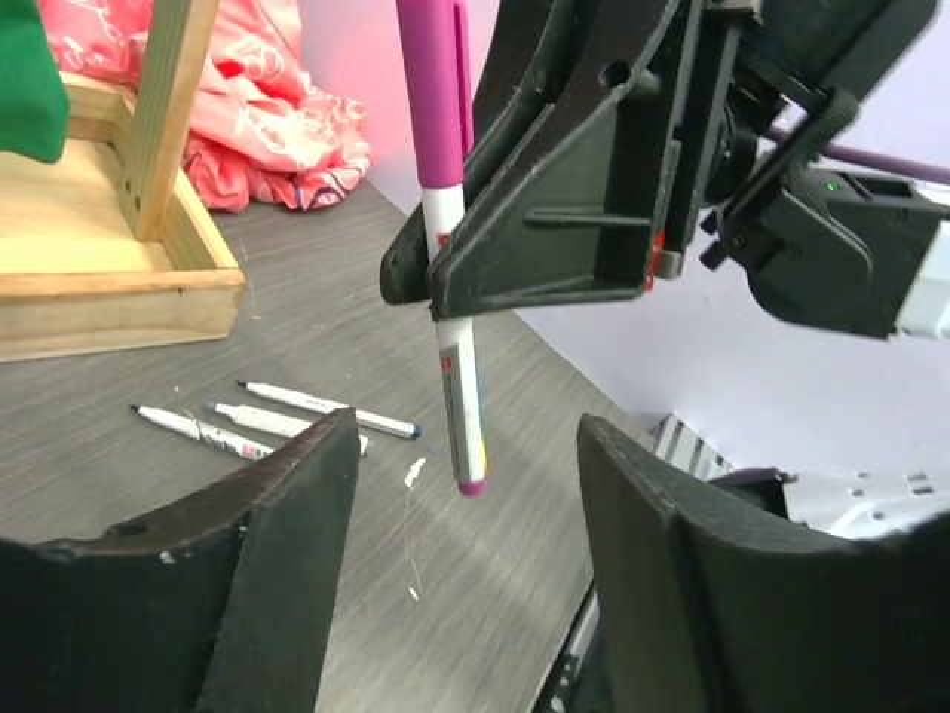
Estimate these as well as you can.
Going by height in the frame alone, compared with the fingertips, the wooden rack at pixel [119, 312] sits higher.
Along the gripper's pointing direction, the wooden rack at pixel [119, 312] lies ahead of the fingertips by 151 mm.
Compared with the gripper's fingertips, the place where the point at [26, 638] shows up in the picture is lower.
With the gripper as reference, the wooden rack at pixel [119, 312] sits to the left.
